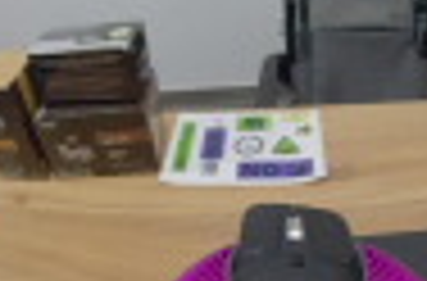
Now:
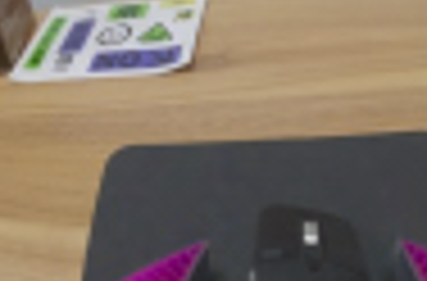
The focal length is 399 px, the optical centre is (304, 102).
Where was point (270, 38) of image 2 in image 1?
[376, 152]
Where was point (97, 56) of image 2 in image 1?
[240, 165]
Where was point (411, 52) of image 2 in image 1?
out of view
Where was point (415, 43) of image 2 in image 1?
out of view
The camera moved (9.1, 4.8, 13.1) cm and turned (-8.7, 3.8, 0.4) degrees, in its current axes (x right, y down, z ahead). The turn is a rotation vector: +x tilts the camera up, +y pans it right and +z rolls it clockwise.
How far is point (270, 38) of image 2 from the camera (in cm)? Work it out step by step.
In image 1: (376, 152)
Lens distortion: small
Without the rotation = (376, 152) rotated by (8.7, -3.8, -0.4) degrees = (349, 91)
Parallax in x = 349 - 270 = 79 px
Pixels from centre = 349 - 304 = 45 px
Depth = (focal length × move right - pixels from centre × move ahead) / parallax = (399 × 9.1 - 45 × 13.1) / 79 = (3630.9 - 589.5) / 79 = 3041.4 / 79 = 38.5 cm
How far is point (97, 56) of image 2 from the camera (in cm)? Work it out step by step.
In image 1: (240, 165)
Lens distortion: too large to triangulate
Depth by eye ≈ 34.7 cm
